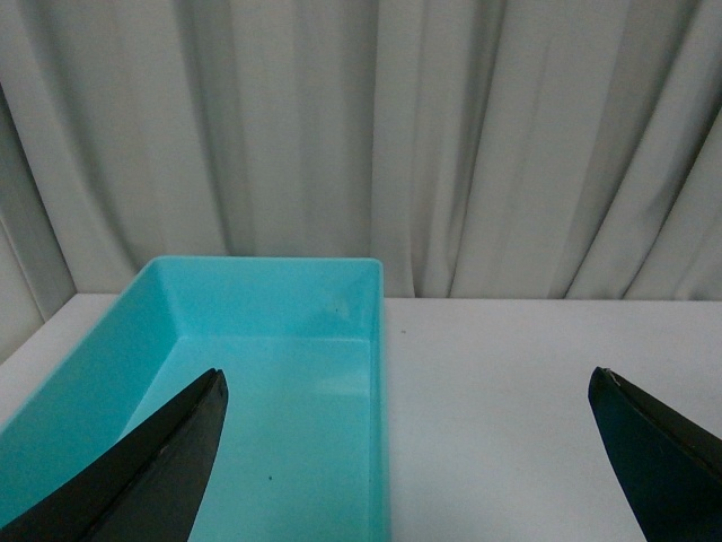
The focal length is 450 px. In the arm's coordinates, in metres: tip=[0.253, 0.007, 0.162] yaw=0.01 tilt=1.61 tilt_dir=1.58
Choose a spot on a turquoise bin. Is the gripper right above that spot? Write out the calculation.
Turquoise bin: pixel (291, 326)
Where the gripper would land: below the image
Gap right in the image ≈ -0.081 m
Gap up in the image ≈ 0.335 m
Image right, in the arm's axes = (cos(yaw), sin(yaw)) = (cos(0.01), sin(0.01)) = (1.000, 0.010)
Image up, in the arm's axes = (-sin(yaw), cos(yaw)) = (-0.010, 1.000)
Move = gap right × image right + gap up × image up = -0.081 × (1.000, 0.010) + 0.335 × (-0.010, 1.000) = (-0.084, 0.334) m
Goal = tip + move = (0.253, 0.007) + (-0.084, 0.334) = (0.169, 0.341) m
Length of the move = √((-0.084)² + 0.334²) = 0.344 m
Lined up (within 0.02 m)? 0.344 ≥ 0.02, so no
